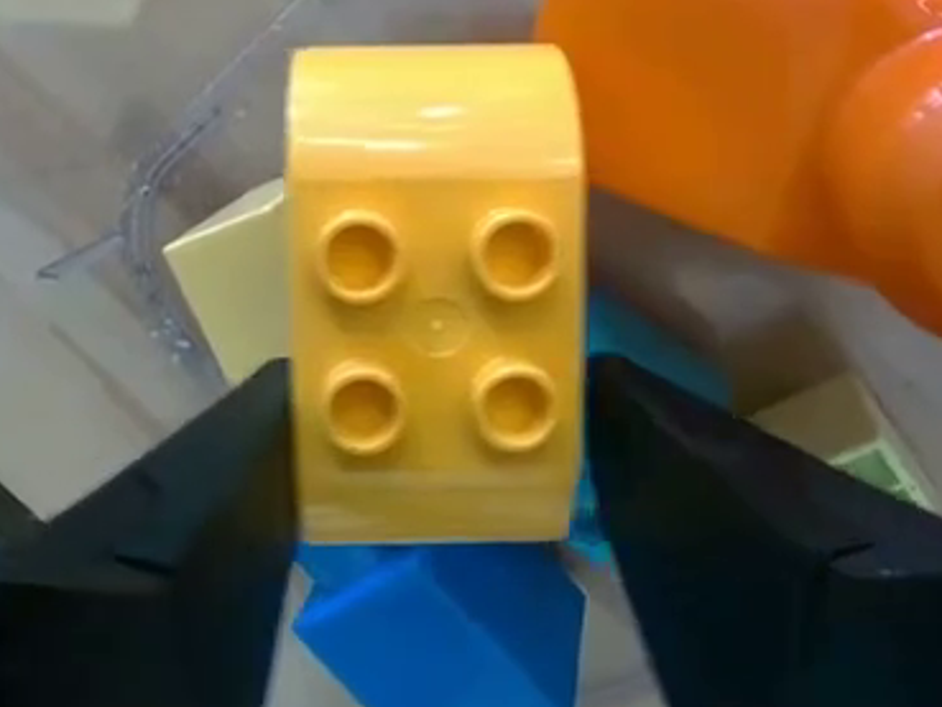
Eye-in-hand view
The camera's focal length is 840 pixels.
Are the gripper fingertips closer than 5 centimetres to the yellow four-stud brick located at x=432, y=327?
Yes.
